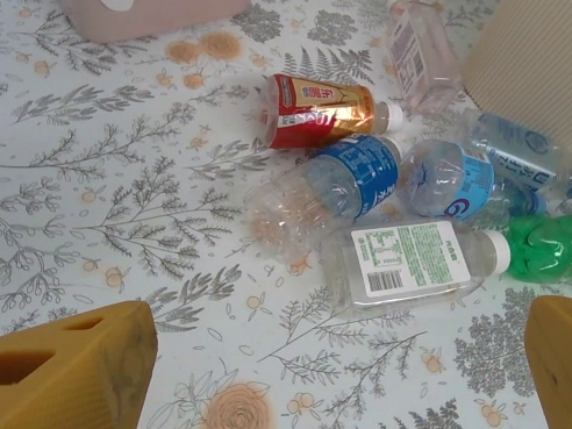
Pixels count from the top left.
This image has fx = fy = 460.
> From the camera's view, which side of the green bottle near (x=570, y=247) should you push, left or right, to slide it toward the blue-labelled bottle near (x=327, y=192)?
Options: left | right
right
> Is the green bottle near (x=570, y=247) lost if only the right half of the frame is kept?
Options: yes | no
no
